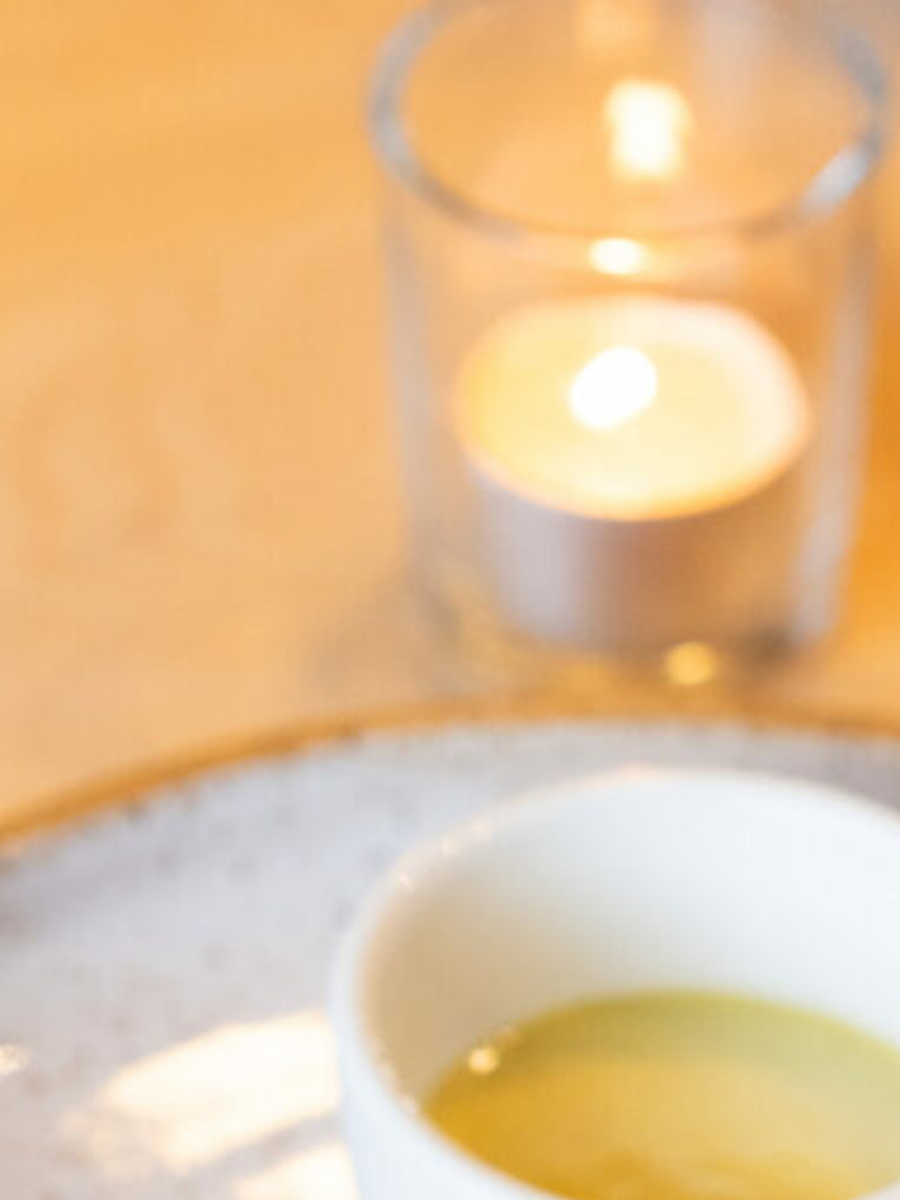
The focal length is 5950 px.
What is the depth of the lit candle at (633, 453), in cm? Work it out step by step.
Edges: (633, 294), (633, 654)
Actual span ≈ 3.9 cm
Span in the image = 654 - 294 = 360 px
Depth = focal length · actual span / span in the image = 5950 · 3.9 / 360 = 64.5 cm
